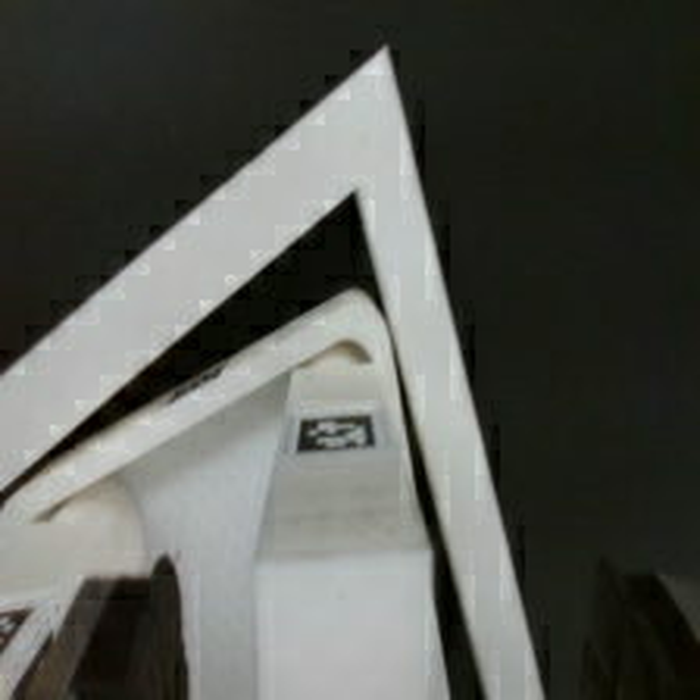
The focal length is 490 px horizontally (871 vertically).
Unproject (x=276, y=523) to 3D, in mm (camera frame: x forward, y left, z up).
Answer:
(91, 15, -19)

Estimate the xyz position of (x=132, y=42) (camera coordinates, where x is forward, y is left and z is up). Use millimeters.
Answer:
(193, 87, 66)

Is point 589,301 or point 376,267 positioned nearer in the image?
point 376,267

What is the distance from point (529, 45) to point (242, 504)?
6.31 inches

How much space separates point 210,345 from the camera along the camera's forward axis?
0.204m

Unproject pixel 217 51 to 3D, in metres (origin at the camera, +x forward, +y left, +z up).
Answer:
(0.195, 0.054, 0.065)

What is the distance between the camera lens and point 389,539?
8.5 cm

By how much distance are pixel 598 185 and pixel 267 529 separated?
0.578ft

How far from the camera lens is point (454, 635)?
0.215m

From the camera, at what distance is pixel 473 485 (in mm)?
186

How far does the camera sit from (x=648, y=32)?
0.203m

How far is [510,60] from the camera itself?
201 millimetres

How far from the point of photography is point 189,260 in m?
0.174

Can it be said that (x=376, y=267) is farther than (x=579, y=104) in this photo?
No

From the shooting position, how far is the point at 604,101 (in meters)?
0.205

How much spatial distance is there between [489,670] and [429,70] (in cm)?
13.6

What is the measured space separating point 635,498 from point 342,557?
19.0cm

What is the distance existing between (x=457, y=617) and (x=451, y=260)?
8.6cm

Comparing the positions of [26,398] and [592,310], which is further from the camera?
[592,310]

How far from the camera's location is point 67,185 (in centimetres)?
19.7

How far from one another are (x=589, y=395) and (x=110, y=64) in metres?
0.212
